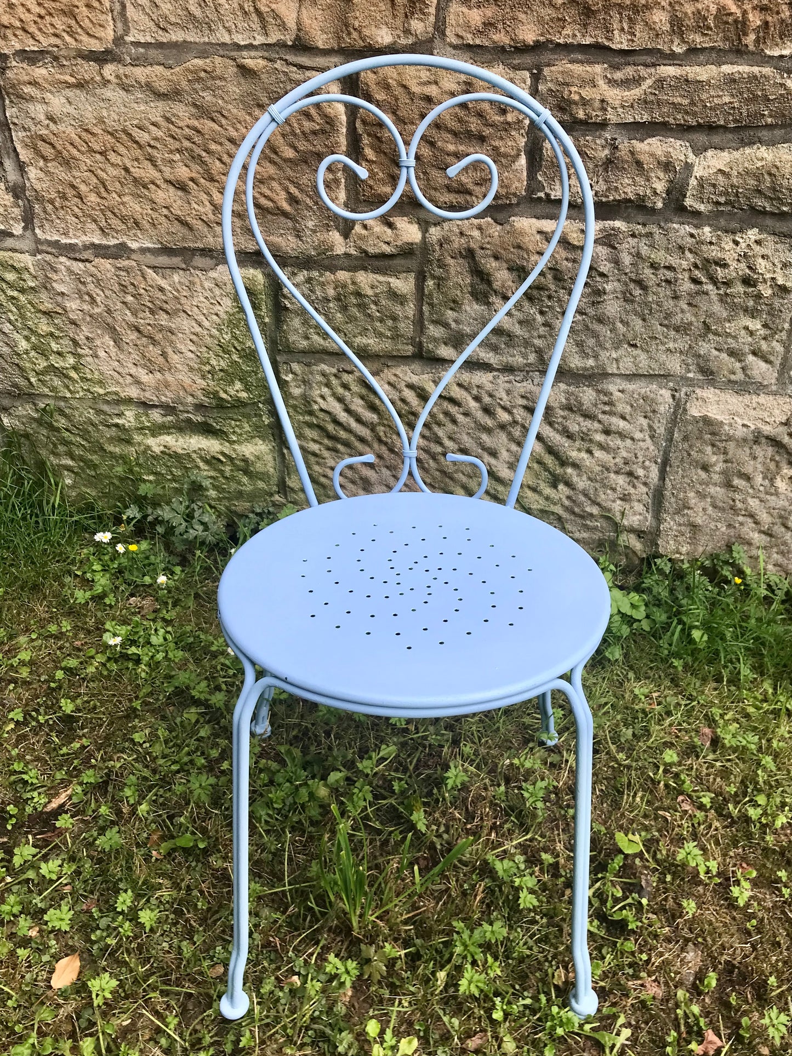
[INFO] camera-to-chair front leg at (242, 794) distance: 945 millimeters
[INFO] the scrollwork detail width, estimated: 316 millimeters
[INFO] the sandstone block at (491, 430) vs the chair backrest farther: The sandstone block
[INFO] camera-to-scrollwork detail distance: 1080 millimeters
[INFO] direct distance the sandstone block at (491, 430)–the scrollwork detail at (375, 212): 441 millimeters
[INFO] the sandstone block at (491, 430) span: 528 millimeters
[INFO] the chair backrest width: 380 millimeters
